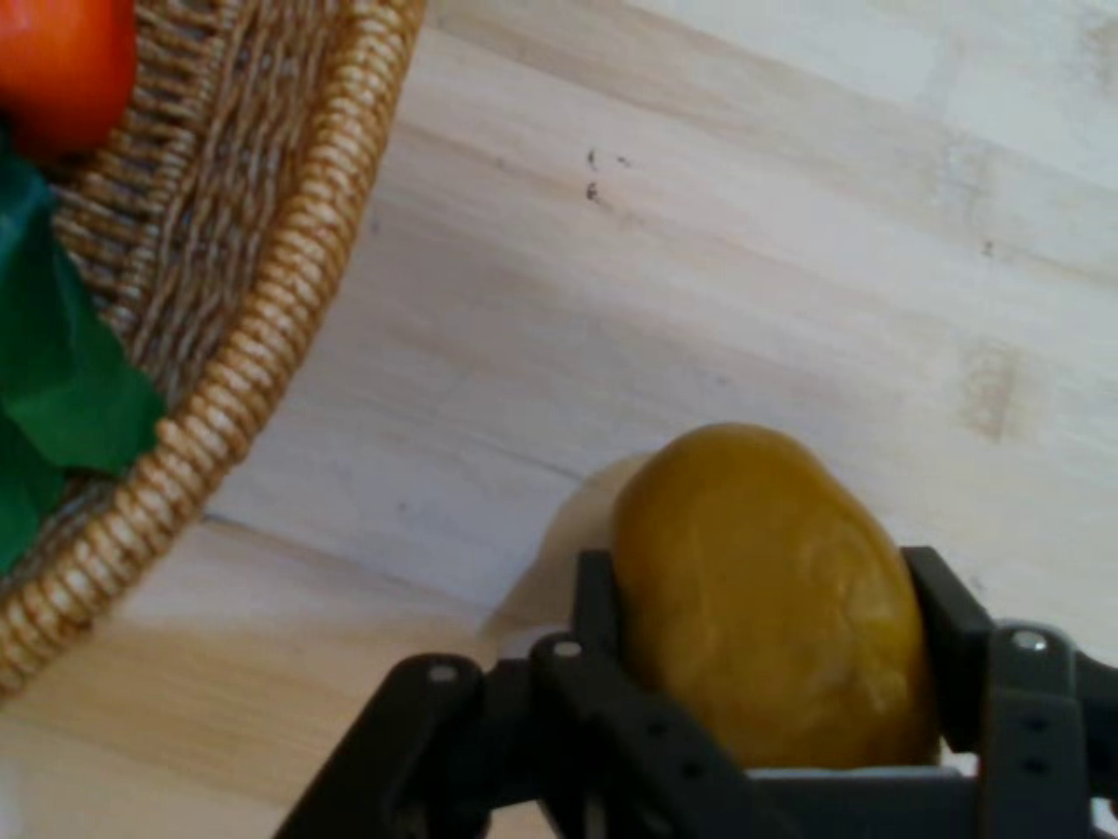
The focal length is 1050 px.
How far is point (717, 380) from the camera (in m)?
0.23
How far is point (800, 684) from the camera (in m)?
0.14
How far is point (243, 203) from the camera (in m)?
0.22
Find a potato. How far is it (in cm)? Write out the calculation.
Pixel: (767, 595)
Opposite edges: (626, 623), (911, 580)
Span in the image = sqrt((911 - 626)^2 + (623 - 580)^2) = 288 px
True span: about 4.4 cm
Distance = focal length * true span / span in the image = 1050 * 4.4 / 288 = 16.0 cm
